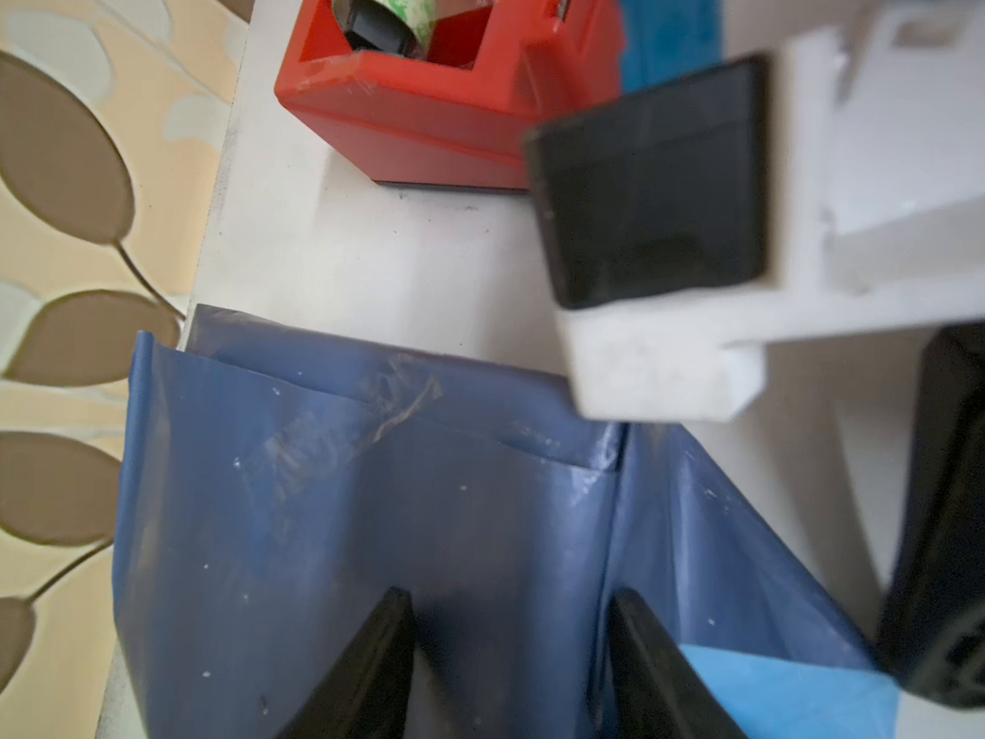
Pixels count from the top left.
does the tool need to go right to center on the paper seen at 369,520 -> No
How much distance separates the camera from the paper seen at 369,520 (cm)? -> 10.2 cm
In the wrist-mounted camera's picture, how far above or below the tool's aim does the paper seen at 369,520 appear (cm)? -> Up by 1.2 cm
